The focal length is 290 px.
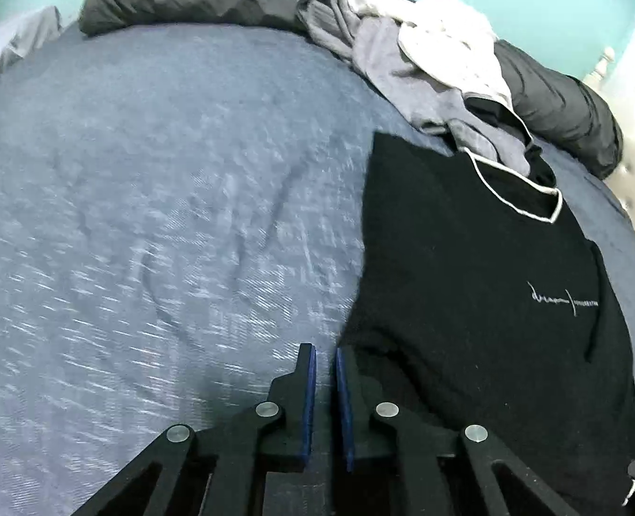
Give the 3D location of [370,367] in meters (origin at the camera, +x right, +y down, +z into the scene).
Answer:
(0.027, 0.055, 0.140)

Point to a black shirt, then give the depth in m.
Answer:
[478, 293], 0.187 m

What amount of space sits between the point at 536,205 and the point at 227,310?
0.39 metres

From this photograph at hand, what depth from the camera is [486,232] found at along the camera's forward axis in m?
0.24

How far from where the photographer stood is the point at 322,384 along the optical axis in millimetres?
139

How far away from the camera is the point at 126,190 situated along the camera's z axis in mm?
180

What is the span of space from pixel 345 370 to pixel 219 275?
0.10m

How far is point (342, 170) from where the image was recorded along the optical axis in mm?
253

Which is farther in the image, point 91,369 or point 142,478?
point 91,369

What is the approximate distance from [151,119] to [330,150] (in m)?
0.18

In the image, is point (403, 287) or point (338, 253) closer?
point (403, 287)

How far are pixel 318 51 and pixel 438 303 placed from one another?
1.781ft

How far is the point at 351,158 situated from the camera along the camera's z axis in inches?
10.66

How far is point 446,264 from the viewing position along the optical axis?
186mm

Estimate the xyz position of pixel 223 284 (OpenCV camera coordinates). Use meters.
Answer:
(-0.053, 0.014, 0.161)

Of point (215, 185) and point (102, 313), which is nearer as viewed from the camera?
point (102, 313)

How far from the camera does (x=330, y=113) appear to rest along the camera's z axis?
320mm

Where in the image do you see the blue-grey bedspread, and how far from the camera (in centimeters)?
[142, 199], 17.9 centimeters

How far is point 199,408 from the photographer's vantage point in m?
0.12
